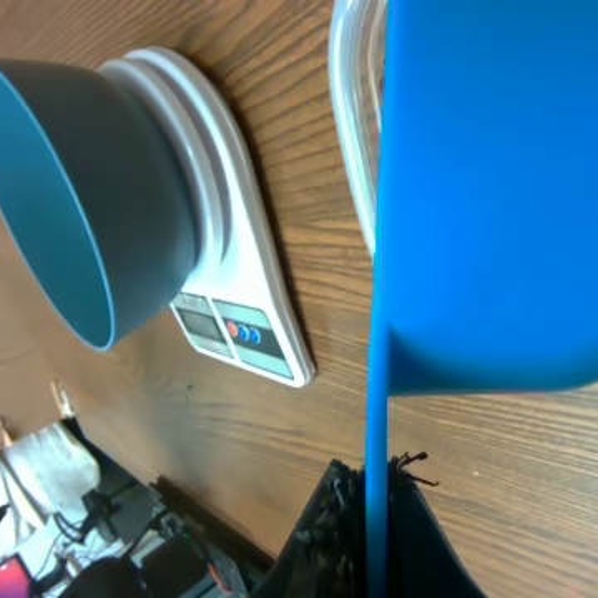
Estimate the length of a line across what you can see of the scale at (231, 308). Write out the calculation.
Actual span: about 21.6 cm
Edges: (154, 49), (253, 371)
Span in pixels = sqrt((253 - 154)^2 + (371 - 49)^2) = 337 px
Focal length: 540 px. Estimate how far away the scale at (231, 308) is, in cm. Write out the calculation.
Depth = focal length * actual span / span in pixels = 540 * 21.6 / 337 = 34.6 cm
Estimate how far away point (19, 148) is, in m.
0.344
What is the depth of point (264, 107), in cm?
29.3
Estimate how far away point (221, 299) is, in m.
0.369
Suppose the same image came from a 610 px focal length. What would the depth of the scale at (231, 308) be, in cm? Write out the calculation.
Depth = focal length * actual span / span in pixels = 610 * 21.6 / 337 = 39.1 cm
